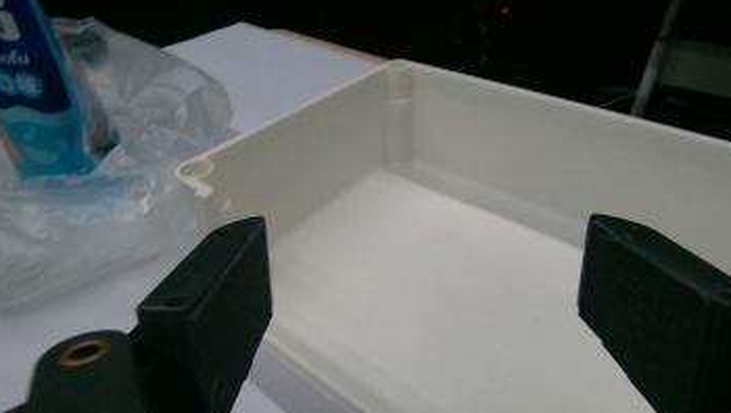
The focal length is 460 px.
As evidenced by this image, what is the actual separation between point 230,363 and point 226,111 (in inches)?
11.13

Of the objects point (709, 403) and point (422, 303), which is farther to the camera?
point (422, 303)

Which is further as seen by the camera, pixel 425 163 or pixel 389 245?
pixel 425 163

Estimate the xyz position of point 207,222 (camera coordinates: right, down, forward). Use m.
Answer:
(-0.075, 0.007, 0.219)

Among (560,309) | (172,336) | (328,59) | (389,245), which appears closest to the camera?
(172,336)

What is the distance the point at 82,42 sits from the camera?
0.433m

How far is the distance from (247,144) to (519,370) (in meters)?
0.187

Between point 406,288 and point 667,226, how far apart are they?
16.1 centimetres

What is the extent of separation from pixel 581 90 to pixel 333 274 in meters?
1.734

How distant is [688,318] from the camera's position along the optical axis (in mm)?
68

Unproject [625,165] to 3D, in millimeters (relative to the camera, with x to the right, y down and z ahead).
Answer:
(155, -24, 263)

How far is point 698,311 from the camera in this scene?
0.216 ft

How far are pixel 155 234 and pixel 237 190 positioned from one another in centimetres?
5.0

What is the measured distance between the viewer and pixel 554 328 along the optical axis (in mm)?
240

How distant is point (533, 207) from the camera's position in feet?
1.019

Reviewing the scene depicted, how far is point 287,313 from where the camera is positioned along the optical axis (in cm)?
25.6

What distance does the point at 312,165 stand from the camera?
304mm

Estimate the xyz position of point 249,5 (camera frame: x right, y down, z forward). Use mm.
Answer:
(-324, -568, 1294)

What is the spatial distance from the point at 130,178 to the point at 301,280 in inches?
4.54

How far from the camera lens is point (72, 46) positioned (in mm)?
439

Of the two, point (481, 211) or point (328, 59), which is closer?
point (481, 211)

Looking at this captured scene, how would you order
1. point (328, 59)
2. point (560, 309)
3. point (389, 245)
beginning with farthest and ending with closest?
point (328, 59), point (389, 245), point (560, 309)

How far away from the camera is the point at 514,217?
31.1 cm
